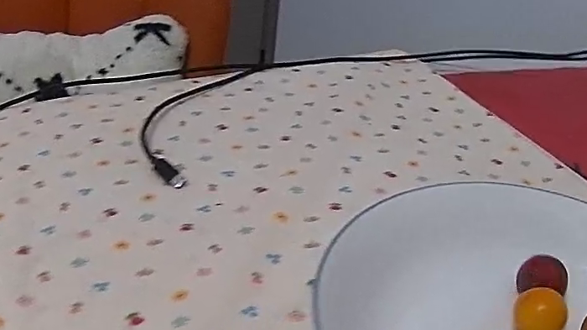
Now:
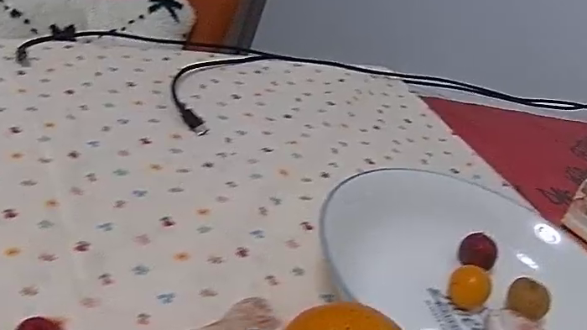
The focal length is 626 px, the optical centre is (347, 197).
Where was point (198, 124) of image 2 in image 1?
[174, 175]
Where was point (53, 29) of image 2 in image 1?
[38, 83]
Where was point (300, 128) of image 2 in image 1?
[301, 150]
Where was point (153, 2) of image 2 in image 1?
[139, 30]
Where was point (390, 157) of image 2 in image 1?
[415, 162]
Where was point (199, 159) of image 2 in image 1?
[175, 222]
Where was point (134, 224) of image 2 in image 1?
out of view
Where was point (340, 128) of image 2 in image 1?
[350, 138]
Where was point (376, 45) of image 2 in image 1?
[400, 21]
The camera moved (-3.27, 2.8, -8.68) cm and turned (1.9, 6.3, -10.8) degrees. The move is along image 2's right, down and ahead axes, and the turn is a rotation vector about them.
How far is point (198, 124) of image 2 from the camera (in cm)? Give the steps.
In image 1: (174, 175)
Lens distortion: small
Without the rotation = (174, 175) rotated by (-1.9, -6.3, 10.8) degrees = (104, 155)
Shift in x = 104 - 198 = -94 px
Pixels from centre = 104 - 347 = -243 px
Depth = (focal length · move right - pixels from centre · move ahead) / shift = (626 · (-3.27) - (-243) · (-8.68)) / (-94) = (-2047.02 - 2109.24) / (-94) = -4156.26 / (-94) = 44.2 cm
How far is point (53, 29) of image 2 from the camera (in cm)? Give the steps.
In image 1: (38, 83)
Lens distortion: too large to triangulate
Estimated depth ≈ 74.0 cm
